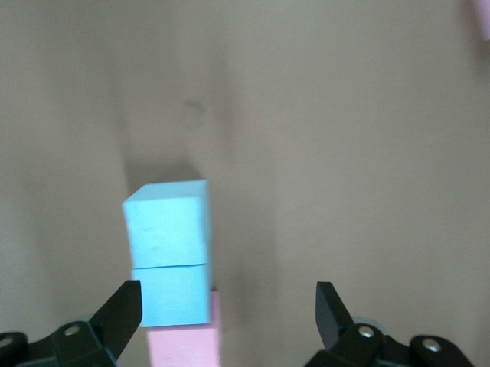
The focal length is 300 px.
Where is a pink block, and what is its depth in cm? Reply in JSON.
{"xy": [191, 345], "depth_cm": 26.3}
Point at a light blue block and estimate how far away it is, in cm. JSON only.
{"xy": [167, 215], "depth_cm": 23.5}
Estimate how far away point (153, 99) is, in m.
0.271
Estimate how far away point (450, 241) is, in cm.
32.3
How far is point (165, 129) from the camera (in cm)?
27.9
